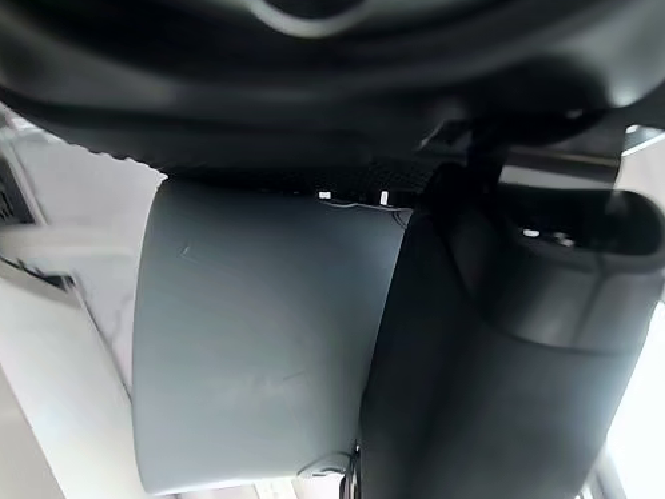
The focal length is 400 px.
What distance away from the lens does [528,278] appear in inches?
2.03

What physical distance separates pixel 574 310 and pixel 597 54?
1.24 inches

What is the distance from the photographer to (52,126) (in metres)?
0.062

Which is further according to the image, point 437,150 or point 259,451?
point 259,451

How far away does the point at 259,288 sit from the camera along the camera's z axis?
8.8 cm

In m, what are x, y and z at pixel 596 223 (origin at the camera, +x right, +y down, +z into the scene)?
(0.036, -0.004, 0.055)

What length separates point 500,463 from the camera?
62mm

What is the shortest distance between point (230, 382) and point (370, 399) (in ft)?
0.098

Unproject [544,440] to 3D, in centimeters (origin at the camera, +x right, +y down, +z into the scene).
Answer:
(3.2, 2.9, 6.0)

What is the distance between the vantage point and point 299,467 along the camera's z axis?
0.087m

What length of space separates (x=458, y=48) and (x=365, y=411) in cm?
6.9

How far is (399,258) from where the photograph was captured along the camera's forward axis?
0.075 metres

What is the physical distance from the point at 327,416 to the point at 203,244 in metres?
0.046

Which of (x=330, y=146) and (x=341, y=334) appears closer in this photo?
(x=330, y=146)

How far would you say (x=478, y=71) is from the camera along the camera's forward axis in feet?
0.163

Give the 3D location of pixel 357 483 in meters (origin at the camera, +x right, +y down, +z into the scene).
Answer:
(0.005, 0.050, 0.084)

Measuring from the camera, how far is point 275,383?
87 mm

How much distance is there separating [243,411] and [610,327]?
6.9 centimetres

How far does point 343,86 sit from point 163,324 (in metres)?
0.061

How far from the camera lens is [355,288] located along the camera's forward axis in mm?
90
